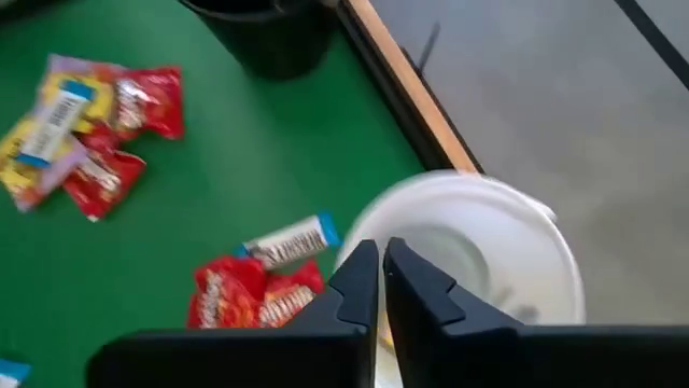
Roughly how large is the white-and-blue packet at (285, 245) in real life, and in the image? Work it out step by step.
Actual span ≈ 7.7 cm
Endpoints: (255, 257), (334, 227)
Span in pixels = √((334 − 255)² + (257 − 227)²) = 85 px
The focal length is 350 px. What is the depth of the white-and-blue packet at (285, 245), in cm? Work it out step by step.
Depth = focal length × actual span ÷ span in pixels = 350 × 7.7 ÷ 85 = 31.7 cm
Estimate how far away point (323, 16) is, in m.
0.30
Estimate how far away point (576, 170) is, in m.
1.25
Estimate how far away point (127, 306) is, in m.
0.32
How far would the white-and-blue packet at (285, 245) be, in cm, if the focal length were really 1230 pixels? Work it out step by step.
Depth = focal length × actual span ÷ span in pixels = 1230 × 7.7 ÷ 85 = 111.4 cm
